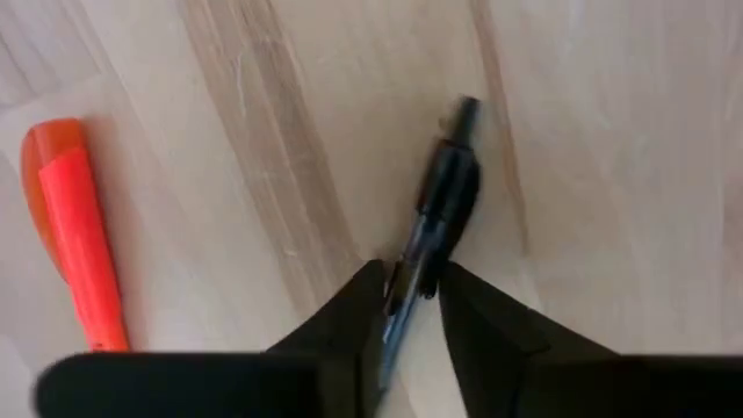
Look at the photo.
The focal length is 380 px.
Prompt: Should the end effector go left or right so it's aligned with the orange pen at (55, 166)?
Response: The orange pen at (55, 166)? left.

